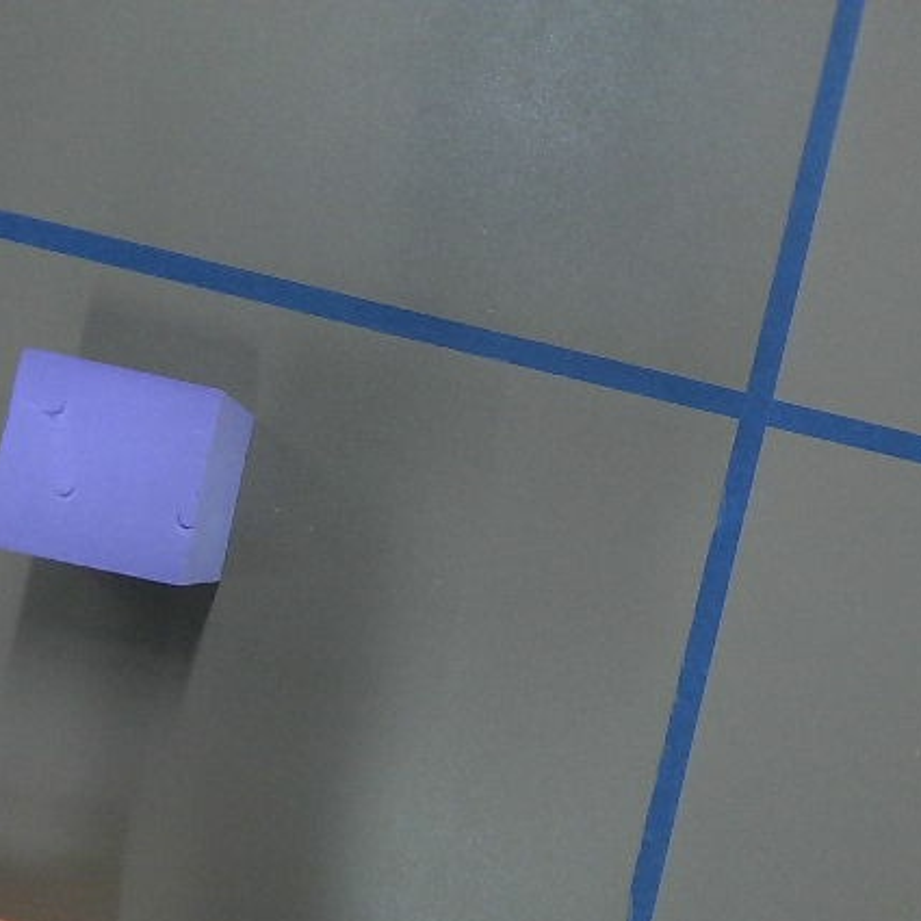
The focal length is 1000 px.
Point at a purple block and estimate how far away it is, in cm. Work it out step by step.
Position in the image: (118, 464)
Edge pixels: (0, 444), (236, 494)
Apparent size = sqrt((236 - 0)**2 + (494 - 444)**2) = 241 px
True size ~ 7.4 cm
Depth = focal length * true size / apparent size = 1000 * 7.4 / 241 = 30.7 cm
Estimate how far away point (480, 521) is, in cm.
36.1
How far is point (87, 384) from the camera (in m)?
0.30
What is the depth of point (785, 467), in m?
0.36
